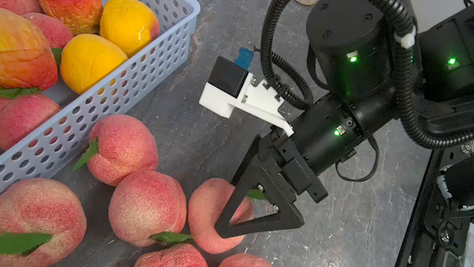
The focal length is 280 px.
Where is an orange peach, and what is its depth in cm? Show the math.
Location: (11, 55)
Endpoints: (12, 87), (15, 14)
Size in pixels = √((15 - 12)² + (87 - 14)²) = 73 px
Physical size ≈ 6.3 cm
Distance = focal length × physical size / size in pixels = 280 × 6.3 / 73 = 24.2 cm
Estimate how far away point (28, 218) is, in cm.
22.1
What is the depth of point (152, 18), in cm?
35.5
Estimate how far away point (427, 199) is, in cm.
43.5
